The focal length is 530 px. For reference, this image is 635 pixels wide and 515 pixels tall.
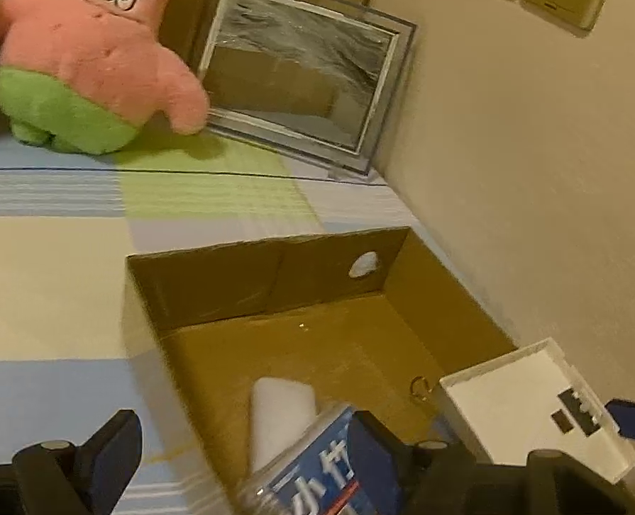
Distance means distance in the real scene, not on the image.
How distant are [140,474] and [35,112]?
0.321 metres

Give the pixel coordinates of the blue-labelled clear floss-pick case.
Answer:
(322, 491)

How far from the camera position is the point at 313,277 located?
0.361 m

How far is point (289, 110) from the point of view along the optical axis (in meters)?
0.536

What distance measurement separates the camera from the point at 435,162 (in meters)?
0.520

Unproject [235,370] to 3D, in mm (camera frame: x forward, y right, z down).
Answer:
(312, -49, 68)

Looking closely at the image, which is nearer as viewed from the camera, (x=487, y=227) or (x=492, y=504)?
(x=492, y=504)

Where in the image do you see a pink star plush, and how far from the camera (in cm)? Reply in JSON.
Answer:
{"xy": [98, 48], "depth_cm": 38.2}

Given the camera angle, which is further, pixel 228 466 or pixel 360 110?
pixel 360 110

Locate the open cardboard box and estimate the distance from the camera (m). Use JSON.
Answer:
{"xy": [255, 282], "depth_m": 0.332}

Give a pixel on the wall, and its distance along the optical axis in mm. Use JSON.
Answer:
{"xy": [616, 161], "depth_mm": 343}

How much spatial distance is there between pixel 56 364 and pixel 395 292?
0.814 feet

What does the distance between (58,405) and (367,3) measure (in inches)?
21.94

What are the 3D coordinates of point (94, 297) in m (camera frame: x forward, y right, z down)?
(0.324, -0.146, 0.025)

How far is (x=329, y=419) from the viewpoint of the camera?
0.249 m

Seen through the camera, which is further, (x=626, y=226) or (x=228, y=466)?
(x=626, y=226)

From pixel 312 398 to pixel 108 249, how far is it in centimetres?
18.4

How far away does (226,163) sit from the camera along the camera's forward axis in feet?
1.657

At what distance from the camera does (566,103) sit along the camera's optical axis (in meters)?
0.378

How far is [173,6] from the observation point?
49.3cm

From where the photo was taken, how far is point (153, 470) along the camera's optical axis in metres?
0.245
